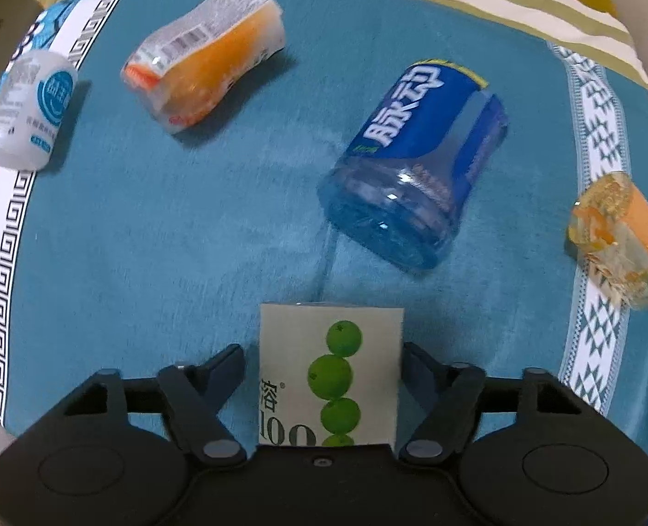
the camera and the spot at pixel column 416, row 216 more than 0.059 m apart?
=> yes
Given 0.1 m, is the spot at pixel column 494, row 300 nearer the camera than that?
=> no
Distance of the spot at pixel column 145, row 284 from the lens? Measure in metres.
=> 0.184
